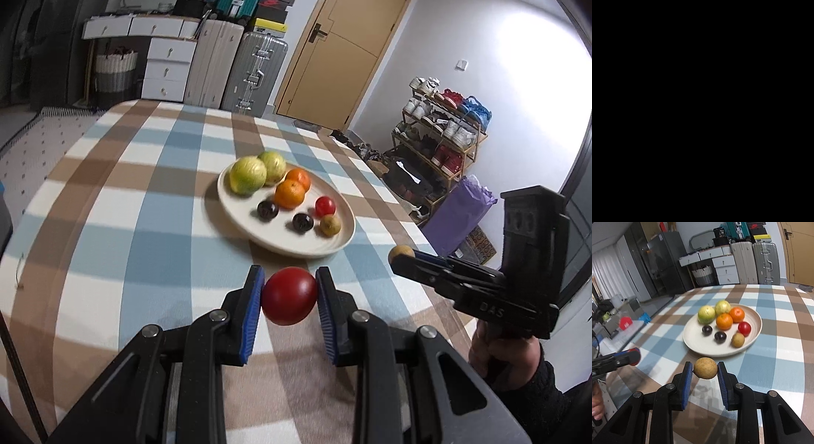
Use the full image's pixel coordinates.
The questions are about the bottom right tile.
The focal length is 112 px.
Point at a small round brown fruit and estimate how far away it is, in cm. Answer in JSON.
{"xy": [705, 368], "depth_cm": 12.2}
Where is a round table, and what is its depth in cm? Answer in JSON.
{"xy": [789, 343], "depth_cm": 21.0}
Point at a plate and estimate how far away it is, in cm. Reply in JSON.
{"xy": [693, 337], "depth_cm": 31.2}
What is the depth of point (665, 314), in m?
0.532
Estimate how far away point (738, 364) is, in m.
0.221
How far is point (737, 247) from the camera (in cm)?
130.1
